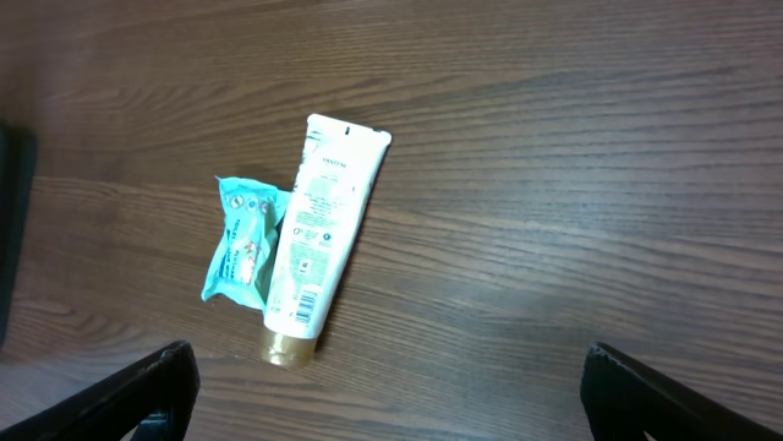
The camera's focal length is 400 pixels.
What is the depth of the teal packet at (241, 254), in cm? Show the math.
Real span ≈ 11.7 cm
Opposite edges: (233, 301), (255, 180)
Apparent span = √((255 - 233)² + (301 - 180)²) = 123 px
Depth = focal length × real span / apparent span = 400 × 11.7 / 123 = 38.0 cm
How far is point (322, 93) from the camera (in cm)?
39.0
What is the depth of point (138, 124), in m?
0.49
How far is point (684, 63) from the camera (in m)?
0.28
